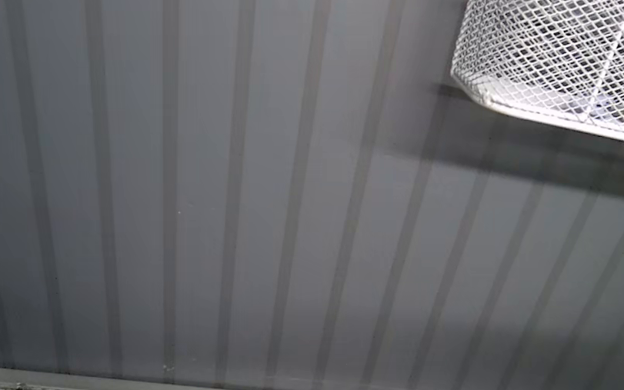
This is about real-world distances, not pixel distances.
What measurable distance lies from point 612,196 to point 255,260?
0.356 m

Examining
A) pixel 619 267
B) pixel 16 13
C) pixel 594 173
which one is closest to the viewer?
pixel 16 13

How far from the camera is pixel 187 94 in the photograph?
1.503ft

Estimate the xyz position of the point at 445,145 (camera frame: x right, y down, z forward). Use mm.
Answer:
(122, -38, 474)

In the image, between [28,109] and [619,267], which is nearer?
[28,109]

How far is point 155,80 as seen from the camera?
1.489ft

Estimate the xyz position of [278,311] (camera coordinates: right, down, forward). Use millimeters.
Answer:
(-34, 119, 543)

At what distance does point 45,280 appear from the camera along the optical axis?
1.724ft

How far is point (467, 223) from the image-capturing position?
1.652 ft

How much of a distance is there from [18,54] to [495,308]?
0.489m

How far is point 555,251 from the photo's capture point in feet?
1.693

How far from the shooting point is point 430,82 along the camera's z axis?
0.452 meters

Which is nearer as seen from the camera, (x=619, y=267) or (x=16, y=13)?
(x=16, y=13)

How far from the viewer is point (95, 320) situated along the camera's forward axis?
545 mm

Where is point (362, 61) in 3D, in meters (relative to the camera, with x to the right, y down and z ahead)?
(0.044, -0.097, 0.447)

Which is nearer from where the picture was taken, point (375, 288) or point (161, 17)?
point (161, 17)

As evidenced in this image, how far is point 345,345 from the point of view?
56.2cm

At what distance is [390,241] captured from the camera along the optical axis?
51.2 cm

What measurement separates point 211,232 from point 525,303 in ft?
1.114

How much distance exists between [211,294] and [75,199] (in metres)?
0.149

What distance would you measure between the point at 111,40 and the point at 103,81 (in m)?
0.031

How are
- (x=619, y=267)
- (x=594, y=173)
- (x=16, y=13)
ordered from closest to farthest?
1. (x=16, y=13)
2. (x=594, y=173)
3. (x=619, y=267)

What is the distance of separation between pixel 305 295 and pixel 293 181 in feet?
0.393
